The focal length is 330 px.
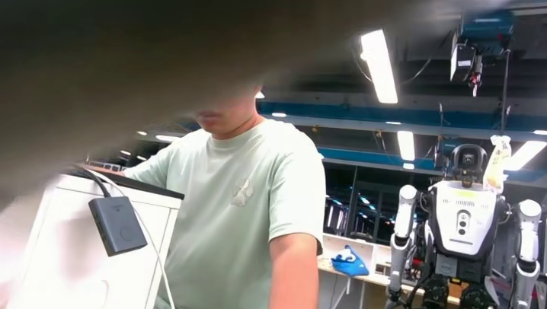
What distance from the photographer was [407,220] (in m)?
1.73

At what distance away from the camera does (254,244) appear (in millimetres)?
670

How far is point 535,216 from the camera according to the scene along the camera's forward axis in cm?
149.1

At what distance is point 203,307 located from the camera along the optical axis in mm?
668

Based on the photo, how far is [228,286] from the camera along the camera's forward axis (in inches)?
26.27

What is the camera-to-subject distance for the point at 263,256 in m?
0.68

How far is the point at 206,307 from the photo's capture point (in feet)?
2.19

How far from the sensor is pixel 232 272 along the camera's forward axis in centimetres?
66.8
